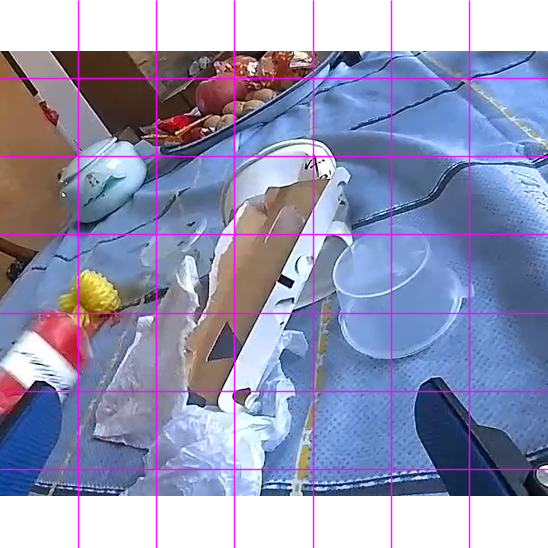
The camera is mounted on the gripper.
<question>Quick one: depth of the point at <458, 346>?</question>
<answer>Around 0.16 metres.</answer>
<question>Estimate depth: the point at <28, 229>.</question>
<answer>Around 2.08 metres.</answer>
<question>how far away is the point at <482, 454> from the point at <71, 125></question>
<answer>Around 2.88 metres.</answer>
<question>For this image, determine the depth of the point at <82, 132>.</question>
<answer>Around 2.48 metres.</answer>
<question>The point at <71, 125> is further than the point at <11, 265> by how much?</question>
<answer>Around 0.57 metres.</answer>
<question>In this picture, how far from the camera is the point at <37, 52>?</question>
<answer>Around 2.16 metres.</answer>
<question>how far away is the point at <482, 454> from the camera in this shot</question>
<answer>Around 0.08 metres.</answer>
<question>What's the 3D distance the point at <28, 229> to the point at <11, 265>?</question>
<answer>Around 0.28 metres.</answer>
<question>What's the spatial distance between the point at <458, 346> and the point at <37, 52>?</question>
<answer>Around 2.86 metres.</answer>
